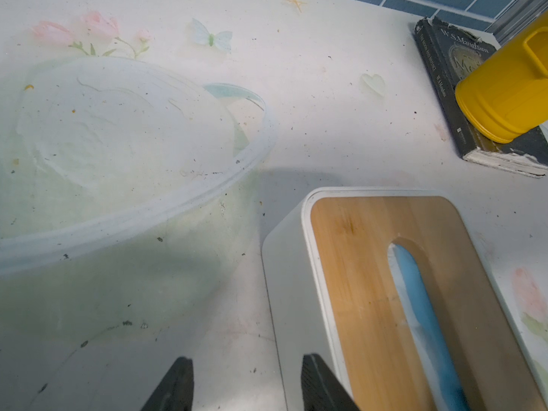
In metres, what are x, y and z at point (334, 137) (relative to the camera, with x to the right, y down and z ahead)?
(0.056, -0.060, 0.254)

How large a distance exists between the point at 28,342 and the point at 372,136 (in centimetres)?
30.4

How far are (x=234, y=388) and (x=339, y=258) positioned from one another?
0.090 m

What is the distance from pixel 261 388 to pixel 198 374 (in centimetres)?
3.8

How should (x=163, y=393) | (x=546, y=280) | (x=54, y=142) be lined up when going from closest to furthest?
(x=163, y=393), (x=54, y=142), (x=546, y=280)

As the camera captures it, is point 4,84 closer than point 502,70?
Yes

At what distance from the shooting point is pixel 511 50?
0.971 feet

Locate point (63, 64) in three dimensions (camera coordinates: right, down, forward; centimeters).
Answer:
(-15.4, -9.7, 17.3)

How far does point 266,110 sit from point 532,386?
0.754ft

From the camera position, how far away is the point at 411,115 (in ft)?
1.051

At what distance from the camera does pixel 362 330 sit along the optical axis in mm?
111

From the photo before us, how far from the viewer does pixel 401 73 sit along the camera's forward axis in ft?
1.154

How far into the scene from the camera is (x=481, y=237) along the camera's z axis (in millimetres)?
281

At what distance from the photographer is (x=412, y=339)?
0.391 ft

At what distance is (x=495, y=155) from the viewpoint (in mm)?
320

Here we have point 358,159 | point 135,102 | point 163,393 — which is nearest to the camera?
point 163,393

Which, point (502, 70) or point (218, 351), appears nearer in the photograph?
point (218, 351)

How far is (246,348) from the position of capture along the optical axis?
148mm

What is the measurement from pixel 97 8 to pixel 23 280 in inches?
8.34

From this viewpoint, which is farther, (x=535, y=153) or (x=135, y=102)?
(x=535, y=153)

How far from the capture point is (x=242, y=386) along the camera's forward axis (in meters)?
0.139

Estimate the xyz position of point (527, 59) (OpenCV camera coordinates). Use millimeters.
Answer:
(244, -132, 281)

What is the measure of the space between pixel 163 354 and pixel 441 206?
0.596 feet
